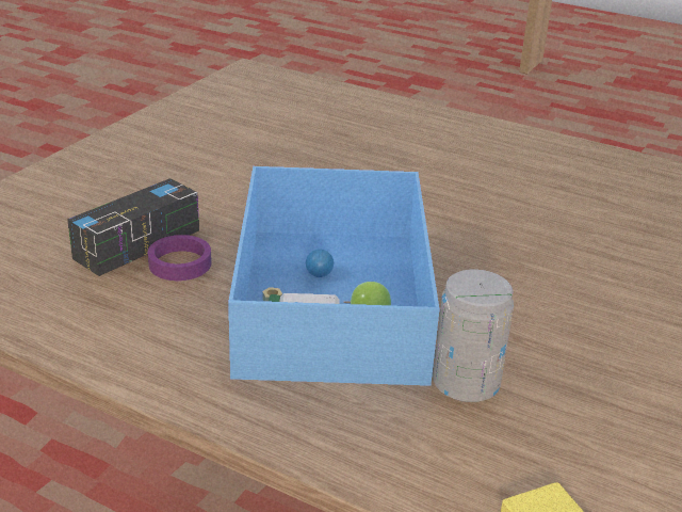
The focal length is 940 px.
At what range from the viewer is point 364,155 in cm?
181.0

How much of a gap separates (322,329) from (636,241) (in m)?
0.66

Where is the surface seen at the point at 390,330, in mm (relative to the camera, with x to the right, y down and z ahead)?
(62, 93, 1177)

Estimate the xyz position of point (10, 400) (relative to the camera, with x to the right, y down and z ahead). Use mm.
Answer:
(-811, 354, 2302)

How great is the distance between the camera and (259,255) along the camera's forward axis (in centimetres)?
147.5

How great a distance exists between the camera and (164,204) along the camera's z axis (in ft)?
4.79

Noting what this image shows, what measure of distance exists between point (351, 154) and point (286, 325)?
703 millimetres

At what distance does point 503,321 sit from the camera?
3.732 feet

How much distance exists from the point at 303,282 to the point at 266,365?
23.5cm

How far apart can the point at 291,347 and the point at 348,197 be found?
0.38 m

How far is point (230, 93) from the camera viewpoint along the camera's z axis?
2051mm

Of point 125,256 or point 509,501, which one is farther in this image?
point 125,256

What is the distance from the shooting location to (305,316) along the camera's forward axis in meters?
1.17

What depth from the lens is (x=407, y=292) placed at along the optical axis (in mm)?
1402

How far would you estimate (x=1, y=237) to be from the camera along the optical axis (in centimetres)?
149.7

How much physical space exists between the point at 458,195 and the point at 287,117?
0.45 m

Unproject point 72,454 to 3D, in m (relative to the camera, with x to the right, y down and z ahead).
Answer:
(-0.614, 0.455, 2.152)

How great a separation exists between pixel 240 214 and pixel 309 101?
20.47 inches

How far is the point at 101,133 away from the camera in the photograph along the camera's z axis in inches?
72.66
